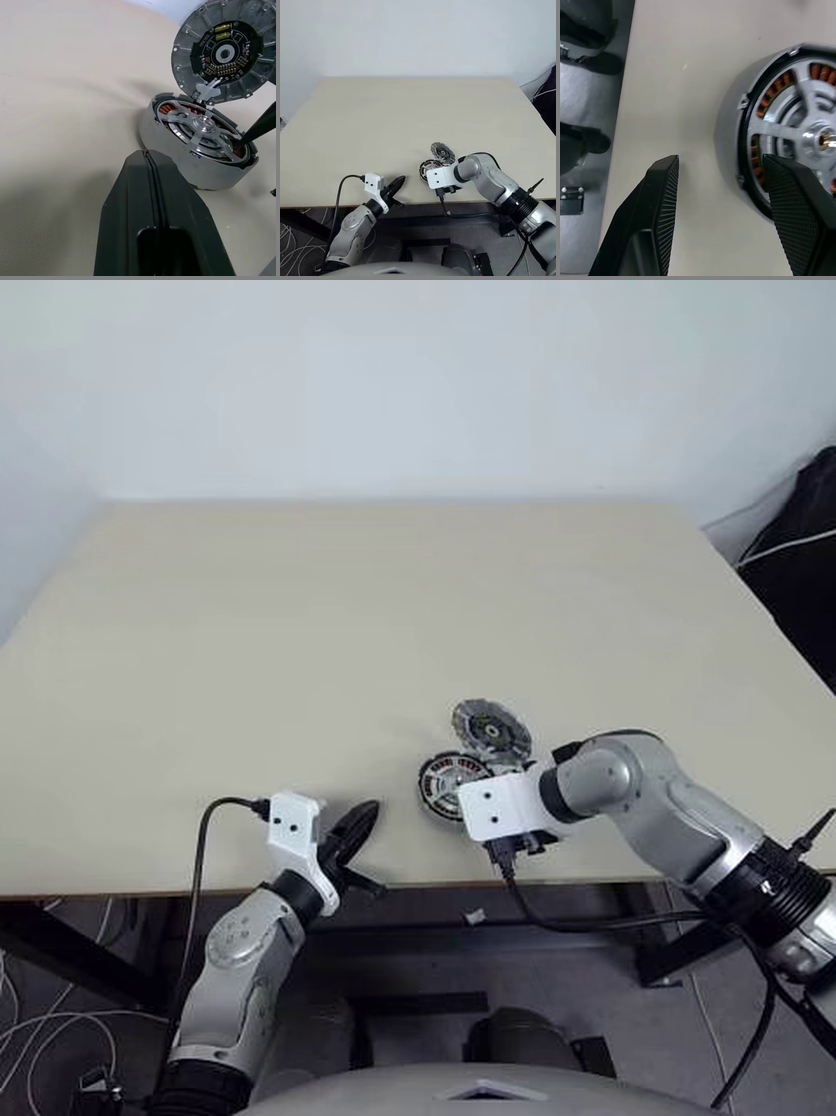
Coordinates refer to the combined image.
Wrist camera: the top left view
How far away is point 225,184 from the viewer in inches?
6.87

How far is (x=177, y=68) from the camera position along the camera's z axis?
7.95 inches

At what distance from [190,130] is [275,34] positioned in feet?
0.302

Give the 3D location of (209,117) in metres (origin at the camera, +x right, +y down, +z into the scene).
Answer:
(0.062, -0.018, 0.201)

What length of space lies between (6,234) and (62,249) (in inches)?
1.02

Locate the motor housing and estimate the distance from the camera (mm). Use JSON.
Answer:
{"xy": [195, 150], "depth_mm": 160}

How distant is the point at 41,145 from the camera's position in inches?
5.66

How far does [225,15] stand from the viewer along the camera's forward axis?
0.559ft

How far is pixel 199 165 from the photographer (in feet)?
0.531

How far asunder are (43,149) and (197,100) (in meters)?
0.139

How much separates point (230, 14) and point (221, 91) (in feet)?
0.198

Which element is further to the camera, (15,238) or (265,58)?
(265,58)

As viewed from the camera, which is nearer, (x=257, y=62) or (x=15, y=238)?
(x=15, y=238)

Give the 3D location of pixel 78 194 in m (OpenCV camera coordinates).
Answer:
(-0.034, 0.032, 0.126)

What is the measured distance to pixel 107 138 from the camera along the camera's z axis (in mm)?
177

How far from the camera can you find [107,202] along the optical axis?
0.216 feet

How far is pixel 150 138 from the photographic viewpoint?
17.4 centimetres

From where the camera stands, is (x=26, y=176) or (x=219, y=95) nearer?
(x=26, y=176)

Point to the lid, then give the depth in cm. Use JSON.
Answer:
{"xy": [230, 51], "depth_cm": 18.5}
